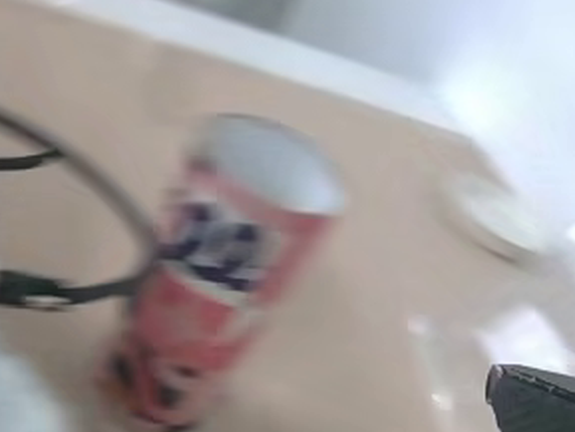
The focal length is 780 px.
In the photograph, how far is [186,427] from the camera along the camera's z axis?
381 millimetres

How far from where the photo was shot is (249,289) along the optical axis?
33.5 centimetres

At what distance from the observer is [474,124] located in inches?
36.59

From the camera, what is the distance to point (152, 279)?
34.7 cm

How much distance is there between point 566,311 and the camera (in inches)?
22.05

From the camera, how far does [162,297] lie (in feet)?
1.131

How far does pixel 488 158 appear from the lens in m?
0.906

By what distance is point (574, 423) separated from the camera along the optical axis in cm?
8.8

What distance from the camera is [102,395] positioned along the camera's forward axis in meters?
0.370
